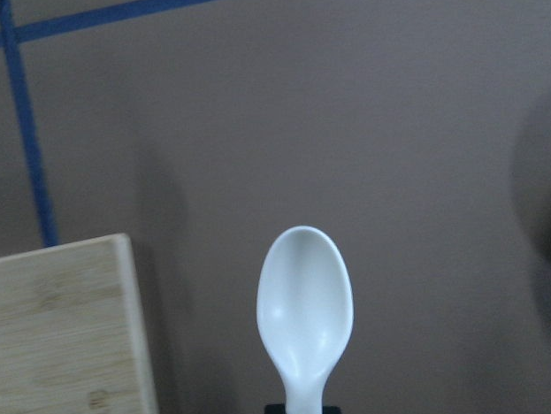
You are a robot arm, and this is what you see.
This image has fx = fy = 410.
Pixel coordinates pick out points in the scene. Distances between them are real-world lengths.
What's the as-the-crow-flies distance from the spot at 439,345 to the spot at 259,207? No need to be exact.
That's roughly 15 cm.

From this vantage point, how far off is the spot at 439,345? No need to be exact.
The depth is 26 cm.

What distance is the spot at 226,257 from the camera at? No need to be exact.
It's about 26 cm away.

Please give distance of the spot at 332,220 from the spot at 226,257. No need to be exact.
Roughly 7 cm in a straight line.

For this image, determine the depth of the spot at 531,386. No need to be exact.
I'd say 27 cm.

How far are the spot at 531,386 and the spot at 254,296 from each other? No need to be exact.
I'd say 19 cm.

